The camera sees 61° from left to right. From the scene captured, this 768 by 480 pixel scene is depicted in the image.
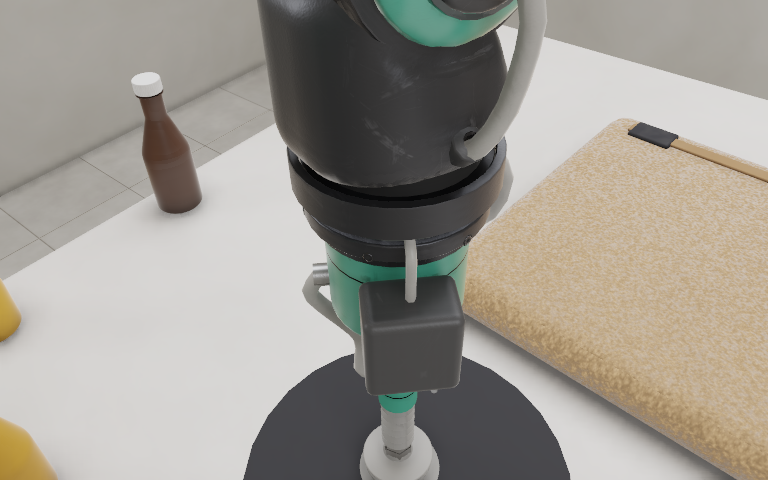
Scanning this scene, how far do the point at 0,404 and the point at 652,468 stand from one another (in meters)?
0.646

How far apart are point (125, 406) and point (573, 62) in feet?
3.168

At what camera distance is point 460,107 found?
171 millimetres

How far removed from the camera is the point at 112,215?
204.4cm

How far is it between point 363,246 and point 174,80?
249.3cm

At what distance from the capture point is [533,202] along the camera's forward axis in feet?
2.650

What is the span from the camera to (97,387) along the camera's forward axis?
0.677m

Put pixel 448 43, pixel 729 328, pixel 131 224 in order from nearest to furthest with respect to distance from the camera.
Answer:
pixel 448 43 → pixel 729 328 → pixel 131 224

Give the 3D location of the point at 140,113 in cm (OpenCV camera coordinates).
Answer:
(-91.0, -47.3, 241.9)

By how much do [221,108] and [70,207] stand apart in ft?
2.346

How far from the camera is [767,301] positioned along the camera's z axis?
2.217ft

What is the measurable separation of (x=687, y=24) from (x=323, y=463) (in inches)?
89.71

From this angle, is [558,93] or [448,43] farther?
[558,93]

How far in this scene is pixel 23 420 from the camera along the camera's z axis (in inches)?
25.54

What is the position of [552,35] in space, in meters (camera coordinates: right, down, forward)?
(0.654, -0.794, 2.515)

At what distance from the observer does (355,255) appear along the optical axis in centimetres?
20.0

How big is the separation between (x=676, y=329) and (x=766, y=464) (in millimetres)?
146

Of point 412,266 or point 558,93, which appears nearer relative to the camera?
point 412,266

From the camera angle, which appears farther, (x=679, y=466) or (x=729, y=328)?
(x=729, y=328)

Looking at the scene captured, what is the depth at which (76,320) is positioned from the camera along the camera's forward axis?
29.45 inches

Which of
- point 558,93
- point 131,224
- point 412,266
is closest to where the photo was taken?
point 412,266

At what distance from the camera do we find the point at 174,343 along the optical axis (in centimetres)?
72.0

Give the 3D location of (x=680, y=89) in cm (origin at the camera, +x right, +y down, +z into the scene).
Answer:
(51.5, -26.1, 112.4)
